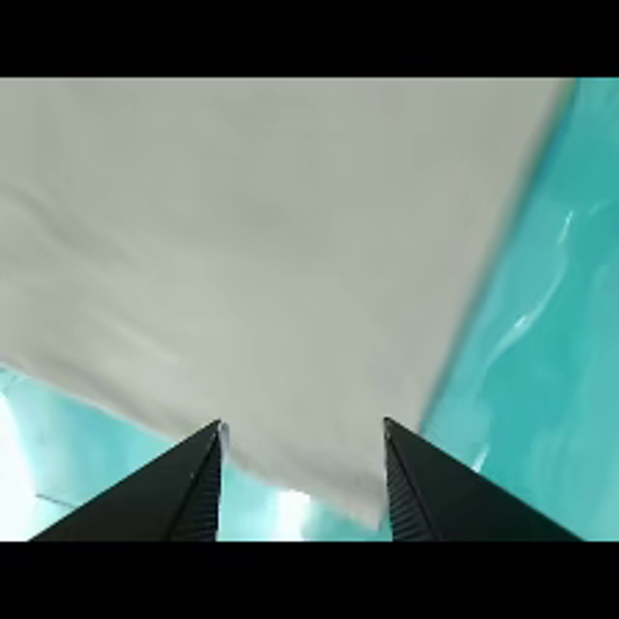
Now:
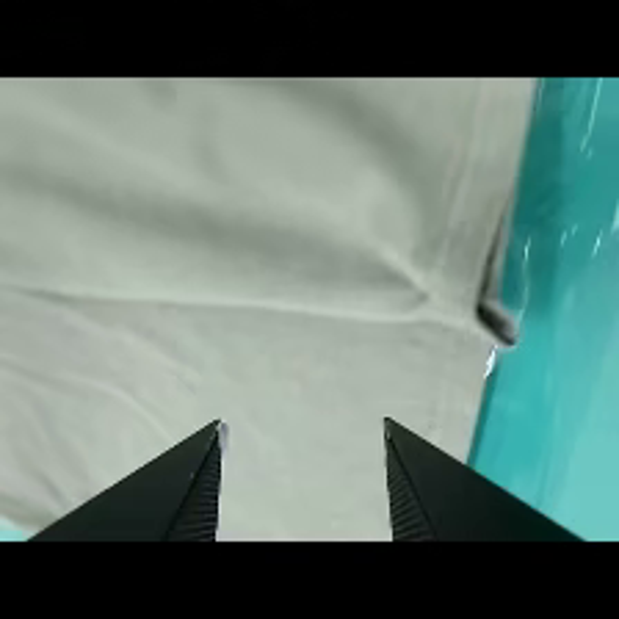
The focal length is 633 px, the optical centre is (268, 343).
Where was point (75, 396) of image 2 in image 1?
[92, 257]
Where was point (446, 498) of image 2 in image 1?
on the gripper
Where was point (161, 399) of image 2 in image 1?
[174, 249]
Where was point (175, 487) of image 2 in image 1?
on the gripper
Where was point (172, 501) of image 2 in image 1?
on the gripper
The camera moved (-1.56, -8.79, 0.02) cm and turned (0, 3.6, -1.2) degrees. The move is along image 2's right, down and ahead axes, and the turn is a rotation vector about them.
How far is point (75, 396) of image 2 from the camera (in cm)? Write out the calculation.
Same point in image 1: (92, 257)
Lens distortion: small
With the camera's turn undone = (92, 257) rotated by (0, -3.6, 1.2) degrees = (50, 251)
Shift in y = 251 - 396 = -145 px
Pixels from centre = 251 - 343 = -92 px
Depth = (focal length * move down - pixels from centre * move ahead) / shift = (633 * (-8.79) - (-92) * 0.02) / (-145) = (-5564.07 - (-1.84)) / (-145) = -5562.23 / (-145) = 38.4 cm
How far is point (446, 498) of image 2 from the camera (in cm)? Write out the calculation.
Same point in image 1: it moves with the camera, so can't triangulate
Estimated depth ~ 12.3 cm
